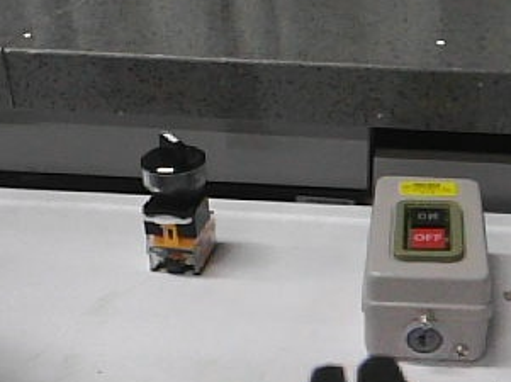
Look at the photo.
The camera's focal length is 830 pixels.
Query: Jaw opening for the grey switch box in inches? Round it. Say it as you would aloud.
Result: Two inches.
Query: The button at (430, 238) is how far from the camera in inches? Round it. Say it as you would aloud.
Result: Sixteen inches.
